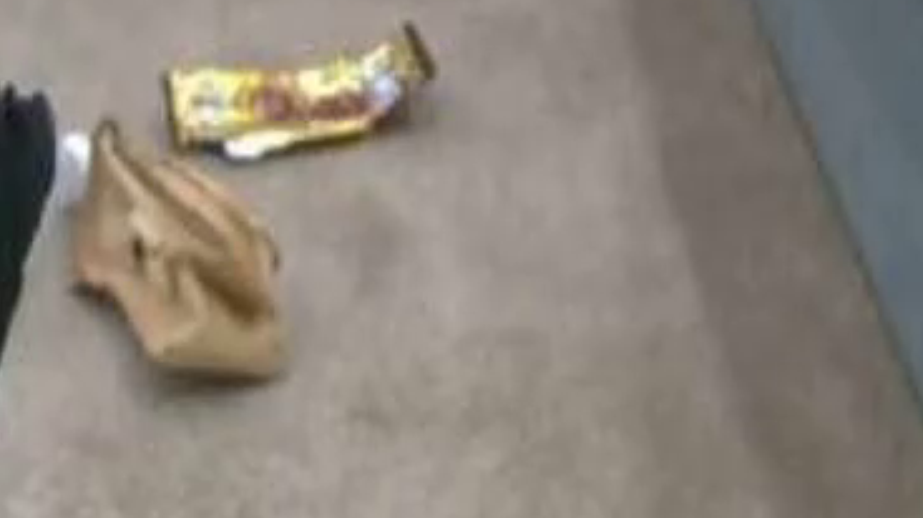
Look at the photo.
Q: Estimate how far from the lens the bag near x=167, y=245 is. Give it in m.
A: About 0.716 m
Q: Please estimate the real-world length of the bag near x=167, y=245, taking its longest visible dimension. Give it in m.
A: About 0.163 m
